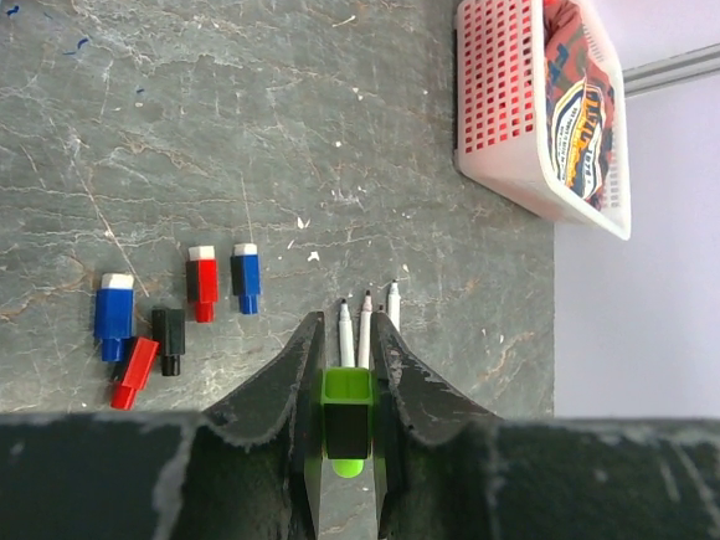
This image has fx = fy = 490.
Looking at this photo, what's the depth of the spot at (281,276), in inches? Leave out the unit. 12.3
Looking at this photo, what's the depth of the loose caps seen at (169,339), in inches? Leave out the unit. 9.3
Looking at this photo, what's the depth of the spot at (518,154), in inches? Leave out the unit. 17.0
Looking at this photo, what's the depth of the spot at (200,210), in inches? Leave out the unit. 10.5
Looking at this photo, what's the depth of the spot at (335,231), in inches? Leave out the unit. 13.9
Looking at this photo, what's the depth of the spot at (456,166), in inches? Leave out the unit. 19.7
